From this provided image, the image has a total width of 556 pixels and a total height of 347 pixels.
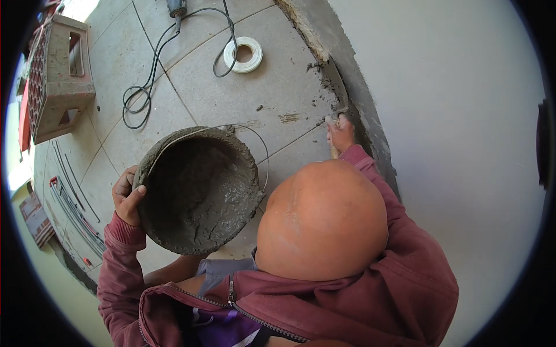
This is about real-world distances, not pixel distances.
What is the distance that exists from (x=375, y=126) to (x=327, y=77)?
0.210 meters

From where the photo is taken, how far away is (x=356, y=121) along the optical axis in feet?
1.665

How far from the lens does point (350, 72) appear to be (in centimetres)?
36.9

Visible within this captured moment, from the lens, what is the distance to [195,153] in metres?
0.401

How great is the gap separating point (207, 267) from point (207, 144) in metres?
0.305

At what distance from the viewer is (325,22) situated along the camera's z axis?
312 millimetres

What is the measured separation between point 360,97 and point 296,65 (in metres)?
0.209

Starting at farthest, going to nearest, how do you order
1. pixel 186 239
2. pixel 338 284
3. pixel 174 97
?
pixel 174 97 → pixel 186 239 → pixel 338 284

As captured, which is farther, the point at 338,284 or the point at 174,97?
the point at 174,97

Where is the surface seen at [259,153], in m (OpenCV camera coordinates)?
(-0.057, 0.023, 0.532)

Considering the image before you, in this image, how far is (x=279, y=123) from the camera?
1.695ft

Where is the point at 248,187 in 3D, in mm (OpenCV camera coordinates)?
(-69, 98, 403)

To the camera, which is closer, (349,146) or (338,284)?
(338,284)

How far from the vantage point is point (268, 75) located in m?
0.477

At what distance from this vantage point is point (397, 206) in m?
0.298

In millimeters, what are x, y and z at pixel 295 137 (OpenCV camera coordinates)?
(52, -24, 534)

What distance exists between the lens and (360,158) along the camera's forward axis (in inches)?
14.98

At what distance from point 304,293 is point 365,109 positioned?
1.384 ft

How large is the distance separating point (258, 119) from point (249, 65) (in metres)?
0.155

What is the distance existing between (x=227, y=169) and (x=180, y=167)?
121 mm

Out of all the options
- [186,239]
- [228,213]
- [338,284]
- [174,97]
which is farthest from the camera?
[174,97]

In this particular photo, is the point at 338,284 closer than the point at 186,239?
Yes

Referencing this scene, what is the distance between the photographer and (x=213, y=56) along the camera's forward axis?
438 millimetres
